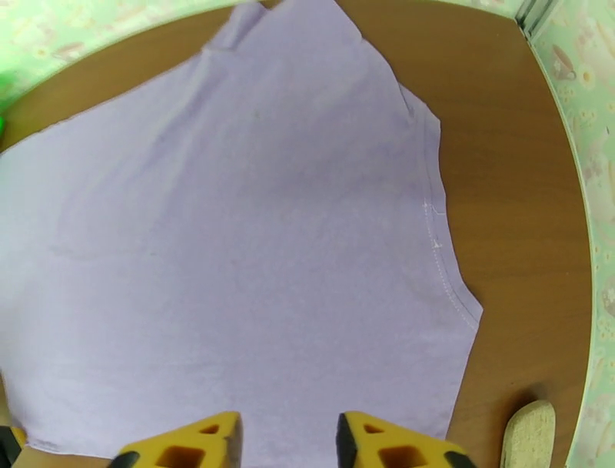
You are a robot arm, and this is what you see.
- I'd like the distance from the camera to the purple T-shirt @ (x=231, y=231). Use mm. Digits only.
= 271
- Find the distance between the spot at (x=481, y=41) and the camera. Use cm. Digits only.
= 26.4
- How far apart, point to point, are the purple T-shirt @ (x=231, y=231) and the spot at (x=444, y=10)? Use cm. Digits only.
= 37.1
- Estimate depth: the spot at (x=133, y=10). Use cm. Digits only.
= 30.4
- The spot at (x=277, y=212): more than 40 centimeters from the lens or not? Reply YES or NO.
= NO
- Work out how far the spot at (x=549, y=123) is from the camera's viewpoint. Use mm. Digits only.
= 250
